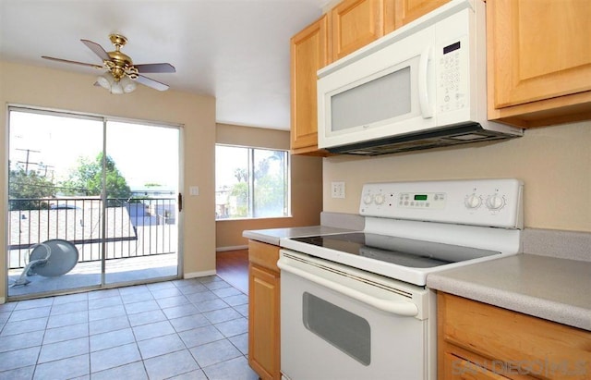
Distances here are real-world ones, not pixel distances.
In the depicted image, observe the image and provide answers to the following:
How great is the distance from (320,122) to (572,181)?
1020mm

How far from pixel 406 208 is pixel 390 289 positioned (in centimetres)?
66

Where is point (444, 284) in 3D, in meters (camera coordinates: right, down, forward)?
(0.39, 0.24, 0.81)

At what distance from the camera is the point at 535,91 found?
0.92m

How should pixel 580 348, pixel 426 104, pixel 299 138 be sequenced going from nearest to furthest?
pixel 580 348 < pixel 426 104 < pixel 299 138

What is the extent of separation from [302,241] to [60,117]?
10.6 ft

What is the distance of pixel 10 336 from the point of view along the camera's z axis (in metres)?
2.29

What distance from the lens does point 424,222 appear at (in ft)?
4.72

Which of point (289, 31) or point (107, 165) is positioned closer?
point (289, 31)

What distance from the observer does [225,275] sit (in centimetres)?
404

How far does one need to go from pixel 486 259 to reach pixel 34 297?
3.94m

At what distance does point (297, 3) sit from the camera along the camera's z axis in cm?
201

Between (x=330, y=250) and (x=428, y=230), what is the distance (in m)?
0.54

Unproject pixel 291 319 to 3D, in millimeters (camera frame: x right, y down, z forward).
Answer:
(-19, 576, 1386)

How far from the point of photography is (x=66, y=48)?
104 inches

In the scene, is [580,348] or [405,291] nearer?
[580,348]

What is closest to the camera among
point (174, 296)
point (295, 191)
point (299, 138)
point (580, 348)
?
point (580, 348)

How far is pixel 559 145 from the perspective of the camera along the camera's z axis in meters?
1.08

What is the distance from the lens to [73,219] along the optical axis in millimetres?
3330

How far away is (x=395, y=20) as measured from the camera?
1.31 m

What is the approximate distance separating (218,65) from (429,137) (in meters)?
2.43

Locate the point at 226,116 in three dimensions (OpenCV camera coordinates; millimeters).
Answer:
(-1140, -1209, 5152)

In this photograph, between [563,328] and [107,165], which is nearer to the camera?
[563,328]
